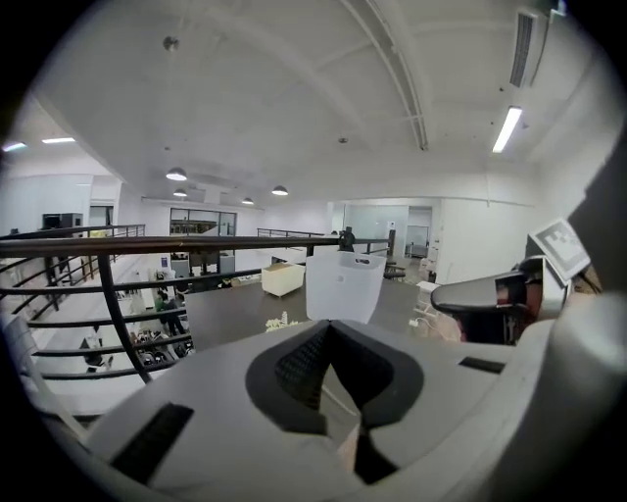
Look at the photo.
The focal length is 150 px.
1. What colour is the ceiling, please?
The ceiling is white.
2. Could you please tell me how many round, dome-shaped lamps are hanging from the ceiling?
There are four round, dome-shaped lamps hanging from the ceiling.
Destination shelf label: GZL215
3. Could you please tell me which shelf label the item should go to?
The item should go to the shelf labelled GZL215.
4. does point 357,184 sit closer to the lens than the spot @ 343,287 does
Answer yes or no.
no
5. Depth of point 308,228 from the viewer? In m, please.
5.19 metres
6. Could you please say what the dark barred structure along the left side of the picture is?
A metal railing.
